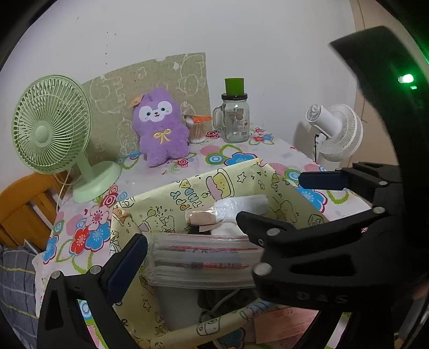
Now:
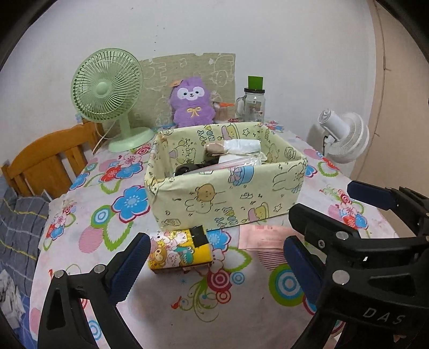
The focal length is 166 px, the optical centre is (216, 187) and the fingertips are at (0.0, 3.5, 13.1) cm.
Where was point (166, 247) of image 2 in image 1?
out of view
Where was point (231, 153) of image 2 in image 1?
[228, 221]
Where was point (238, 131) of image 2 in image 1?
[231, 180]
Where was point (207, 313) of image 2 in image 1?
out of view
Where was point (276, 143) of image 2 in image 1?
[293, 201]
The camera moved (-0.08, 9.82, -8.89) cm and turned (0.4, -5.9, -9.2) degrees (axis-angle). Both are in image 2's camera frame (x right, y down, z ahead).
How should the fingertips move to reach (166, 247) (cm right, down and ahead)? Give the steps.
In image 1: out of view, so can't triangulate
Depth ≈ 17.7 cm
Right of the camera ≈ -5.7 cm
Down from the camera ≈ 6.9 cm
Offset = (right, down, depth) − fingertips = (-5.7, 6.9, 17.7) − (0.0, 3.5, 13.1) = (-5.7, 3.4, 4.6) cm
If I closed now, would that point be between the fingertips? no
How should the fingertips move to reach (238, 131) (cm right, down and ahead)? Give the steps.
In image 1: (231, 180)
Lens distortion: small
Without the rotation = (231, 180) rotated by (-0.4, 5.9, 9.2) degrees = (249, 185)
Shift in y = 185 − 131 = 54 px
Pixels from centre = 185 − 187 = -2 px
Depth = (focal length × move down − pixels from centre × move ahead) / shift = (166 × 9.82 − (-2) × (-8.89)) / 54 = (1630.12 − 17.78) / 54 = 1612.34 / 54 = 29.9 cm
Right of the camera ≈ 4.3 cm
Down from the camera ≈ -10.5 cm
Offset = (right, down, depth) − fingertips = (4.3, -10.5, 29.9) − (0.0, 3.5, 13.1) = (4.3, -14.0, 16.8) cm
If I closed now, would that point be between the fingertips? no
